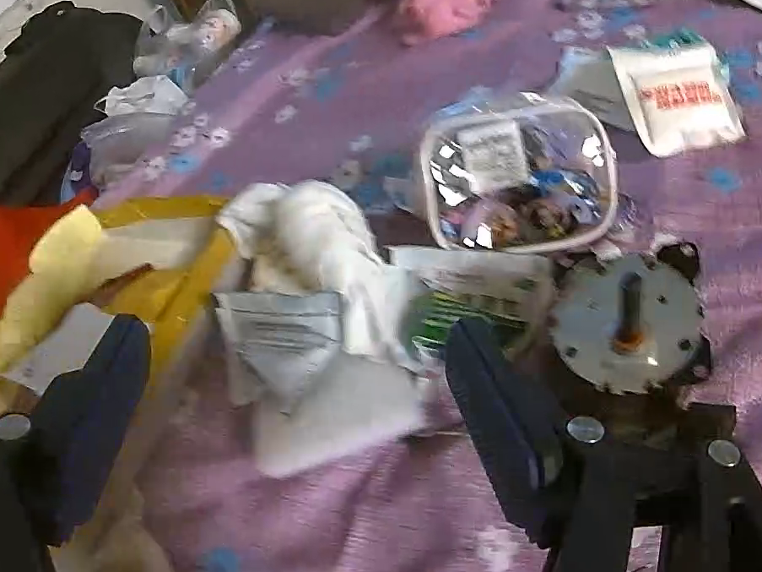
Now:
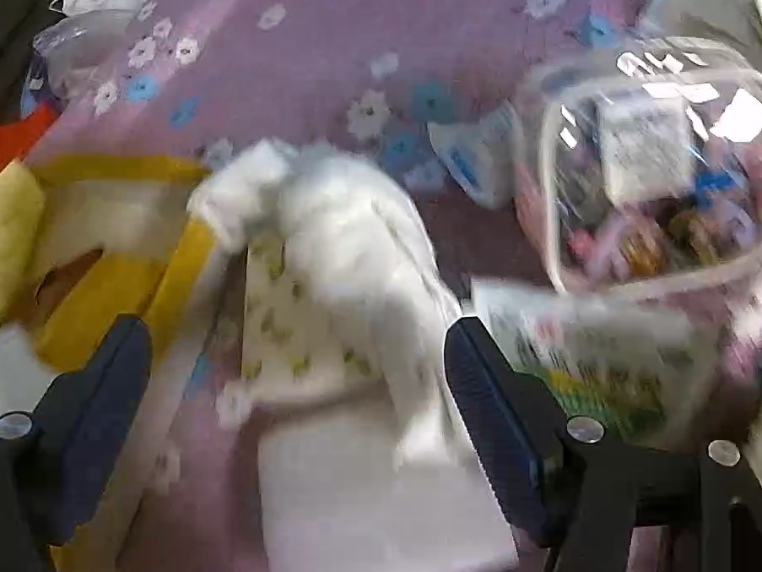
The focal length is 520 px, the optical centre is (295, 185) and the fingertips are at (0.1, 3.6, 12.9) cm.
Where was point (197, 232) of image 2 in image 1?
[222, 240]
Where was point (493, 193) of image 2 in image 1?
[415, 208]
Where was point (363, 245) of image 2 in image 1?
[320, 226]
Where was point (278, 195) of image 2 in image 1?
[275, 206]
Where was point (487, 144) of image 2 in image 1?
[411, 177]
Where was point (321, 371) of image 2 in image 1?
[298, 317]
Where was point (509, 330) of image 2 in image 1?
[414, 276]
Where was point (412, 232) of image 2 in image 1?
[354, 219]
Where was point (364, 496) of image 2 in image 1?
[322, 389]
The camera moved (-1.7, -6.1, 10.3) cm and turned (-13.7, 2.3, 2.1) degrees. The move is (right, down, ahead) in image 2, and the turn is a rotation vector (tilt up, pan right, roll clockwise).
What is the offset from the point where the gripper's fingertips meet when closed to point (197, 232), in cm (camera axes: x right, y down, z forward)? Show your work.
Same point in image 1: (222, 240)
Lens distortion: small
Without the rotation = (222, 240) rotated by (13.7, -2.3, -2.1) degrees = (200, 118)
Parallax in y = 118 - 232 = -114 px
Pixels from centre = 118 - 185 = -67 px
Depth = (focal length × move down - pixels from centre × move ahead) / parallax = (520 × (-6.1) - (-67) × 10.3) / (-114) = (-3172 - (-690.1)) / (-114) = -2481.9 / (-114) = 21.8 cm
Right of the camera = (x - centre x) × depth / focal length = (197 - 295) × 21.8 / 520 = -4.1 cm
Down from the camera = (y - centre y) × depth / focal length = (232 - 185) × 21.8 / 520 = 2.0 cm
Offset = (right, down, depth) - fingertips = (-4.1, 2.0, 21.8) - (0.1, 3.6, 12.9) = (-4.2, -1.6, 8.9) cm
Between the fingers? no
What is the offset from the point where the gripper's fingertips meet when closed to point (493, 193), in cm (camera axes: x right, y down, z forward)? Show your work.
Same point in image 1: (415, 208)
Lens distortion: small
Without the rotation = (415, 208) rotated by (13.7, -2.3, -2.1) degrees = (394, 79)
Parallax in y = 79 - 193 = -114 px
Pixels from centre = 79 - 185 = -106 px
Depth = (focal length × move down - pixels from centre × move ahead) / parallax = (520 × (-6.1) - (-106) × 10.3) / (-114) = (-3172 - (-1091.8)) / (-114) = -2080.2 / (-114) = 18.2 cm
Right of the camera ≈ 7.3 cm
Down from the camera ≈ 0.3 cm
Offset = (right, down, depth) - fingertips = (7.3, 0.3, 18.2) - (0.1, 3.6, 12.9) = (7.2, -3.3, 5.3) cm
Between the fingers? no
